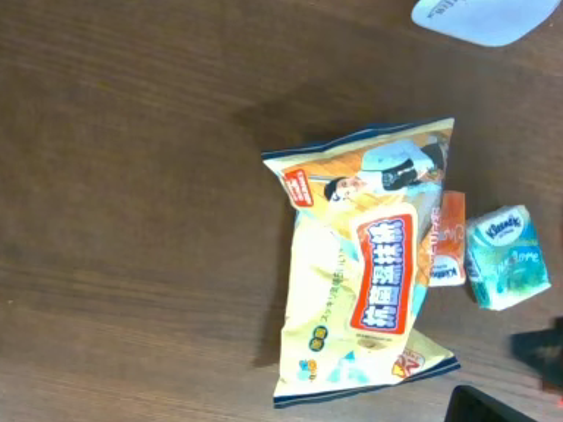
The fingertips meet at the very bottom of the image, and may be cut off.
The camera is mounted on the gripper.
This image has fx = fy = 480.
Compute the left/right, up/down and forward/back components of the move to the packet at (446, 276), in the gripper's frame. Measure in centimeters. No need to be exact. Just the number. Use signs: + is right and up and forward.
18, -11, 26

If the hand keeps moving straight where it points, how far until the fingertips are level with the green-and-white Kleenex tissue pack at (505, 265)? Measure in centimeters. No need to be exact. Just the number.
26

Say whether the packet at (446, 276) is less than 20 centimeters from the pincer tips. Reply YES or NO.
NO

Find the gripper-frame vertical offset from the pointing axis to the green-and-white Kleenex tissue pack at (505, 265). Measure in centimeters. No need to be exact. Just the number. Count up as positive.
-11

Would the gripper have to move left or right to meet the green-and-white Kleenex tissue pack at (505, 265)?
right

